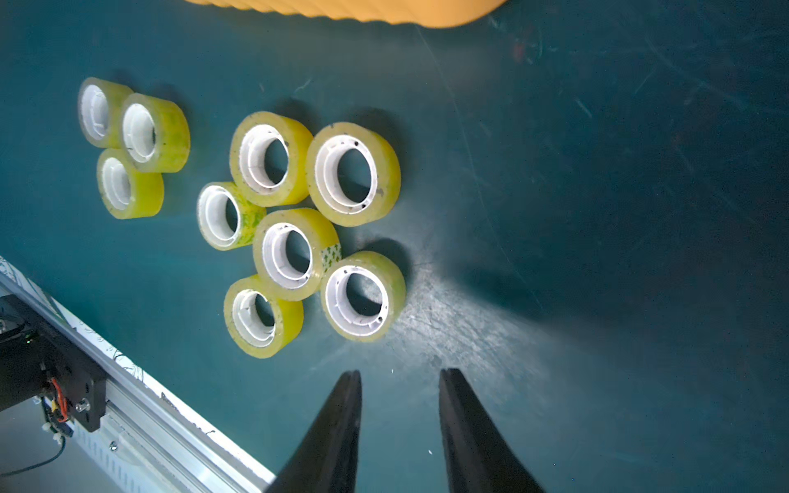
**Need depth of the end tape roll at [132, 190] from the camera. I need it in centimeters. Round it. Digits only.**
20

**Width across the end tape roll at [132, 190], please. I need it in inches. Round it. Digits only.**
2

